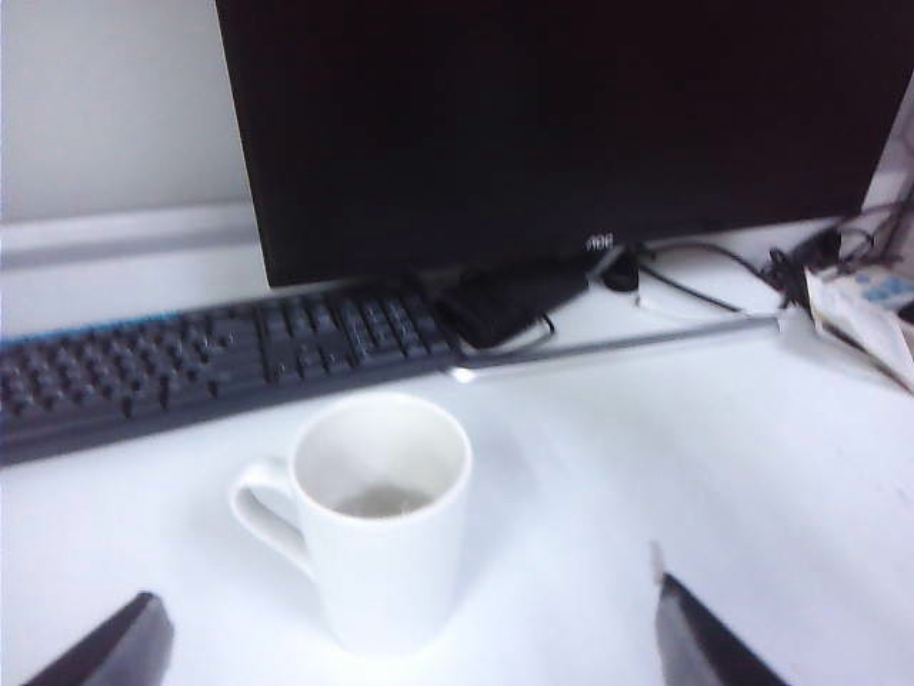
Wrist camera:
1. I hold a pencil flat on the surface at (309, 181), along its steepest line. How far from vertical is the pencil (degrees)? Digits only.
3
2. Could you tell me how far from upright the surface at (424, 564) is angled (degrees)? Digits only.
4
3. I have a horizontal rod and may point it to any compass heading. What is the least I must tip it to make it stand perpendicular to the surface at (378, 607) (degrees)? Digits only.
3
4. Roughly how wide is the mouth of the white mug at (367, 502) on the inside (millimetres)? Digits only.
78
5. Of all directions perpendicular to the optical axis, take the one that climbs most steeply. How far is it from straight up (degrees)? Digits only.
36
